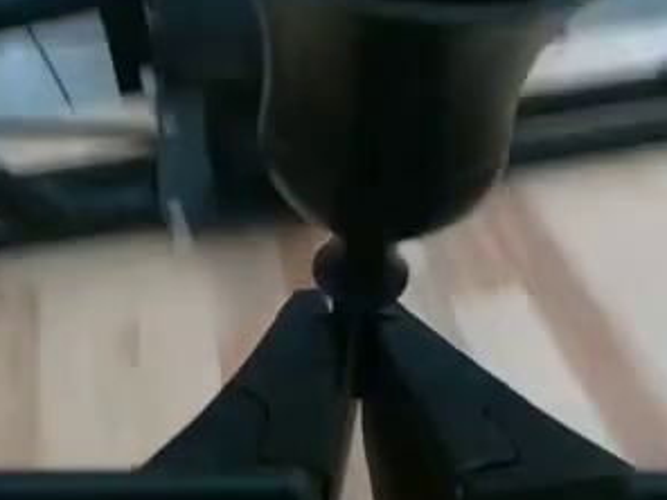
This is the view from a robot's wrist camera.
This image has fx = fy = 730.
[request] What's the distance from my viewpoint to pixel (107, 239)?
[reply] around 0.480 m
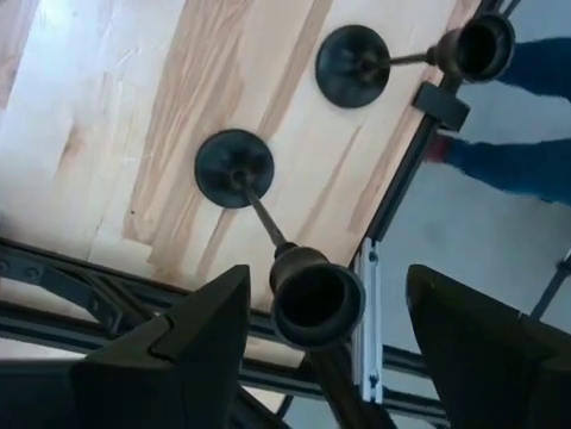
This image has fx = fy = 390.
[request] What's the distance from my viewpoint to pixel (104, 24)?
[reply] around 0.297 m
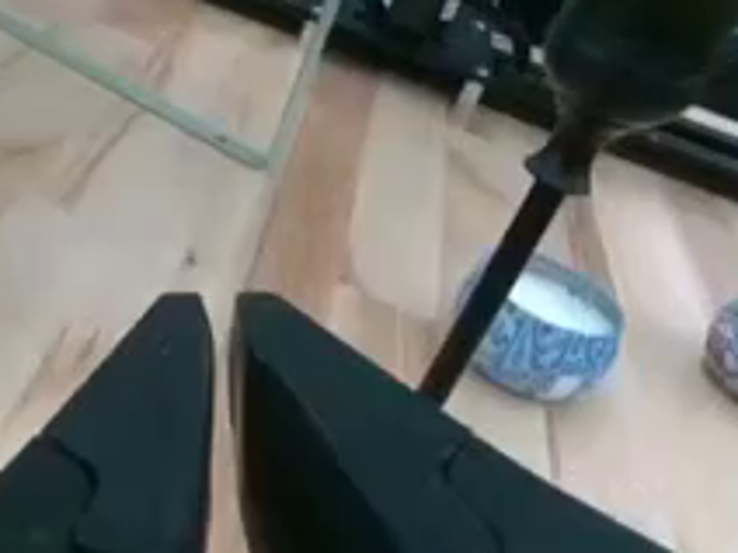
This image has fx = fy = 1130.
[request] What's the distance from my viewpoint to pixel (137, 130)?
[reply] around 0.555 m
